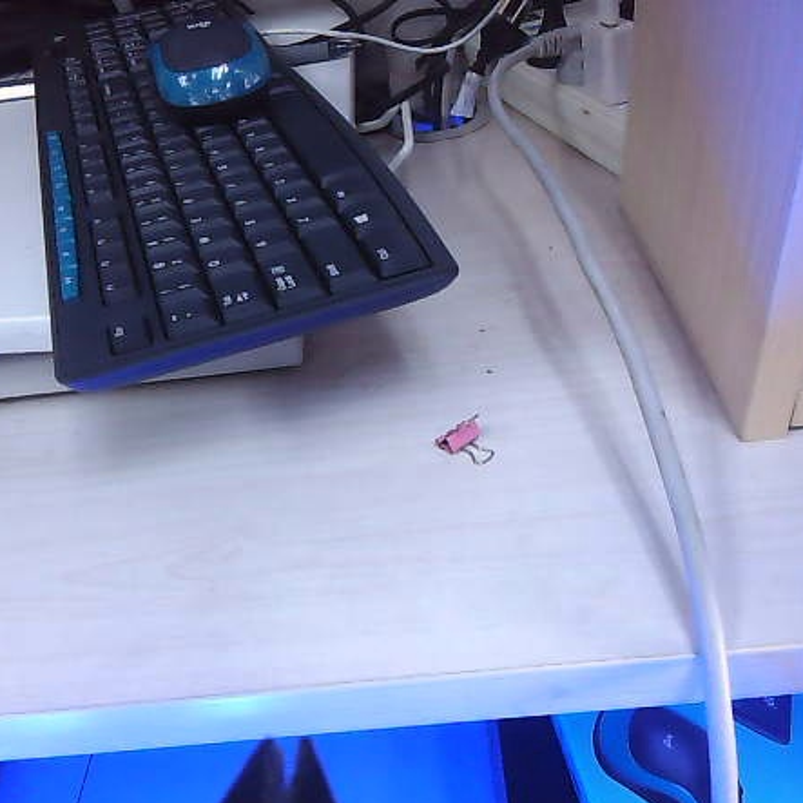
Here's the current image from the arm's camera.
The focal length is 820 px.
Direction to move the gripper sideways, toward the small pink binder clip at (463, 437): right.
The small pink binder clip at (463, 437) is the target; the vertical direction the keyboard at (216, 202) needs to travel in the image is down.
Relative to the keyboard at (216, 202), the small pink binder clip at (463, 437) is on the right in the image.
